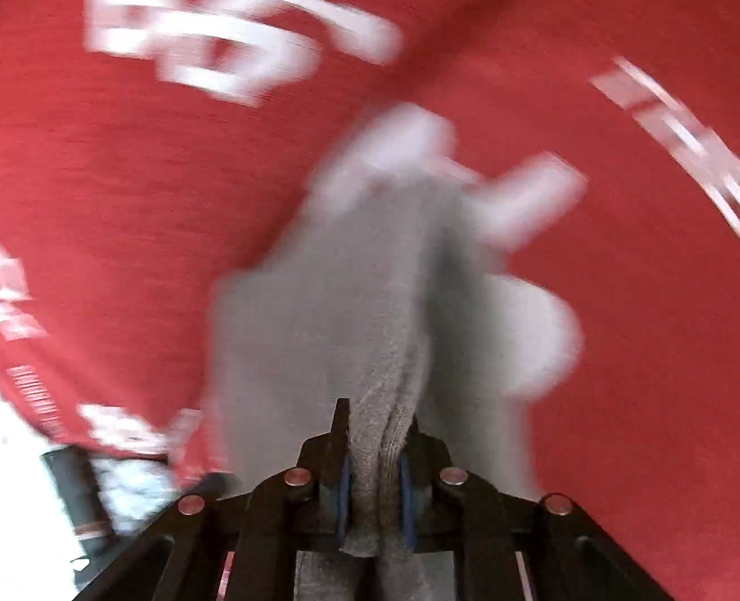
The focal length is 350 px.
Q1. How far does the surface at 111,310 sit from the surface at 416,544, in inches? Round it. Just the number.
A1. 16

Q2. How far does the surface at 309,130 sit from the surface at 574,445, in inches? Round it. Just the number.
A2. 10

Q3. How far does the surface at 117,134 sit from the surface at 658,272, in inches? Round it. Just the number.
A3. 13

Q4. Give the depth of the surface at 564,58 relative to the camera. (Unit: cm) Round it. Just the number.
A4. 14

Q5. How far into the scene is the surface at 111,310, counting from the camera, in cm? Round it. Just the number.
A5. 32

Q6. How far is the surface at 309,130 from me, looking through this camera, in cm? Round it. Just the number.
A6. 23

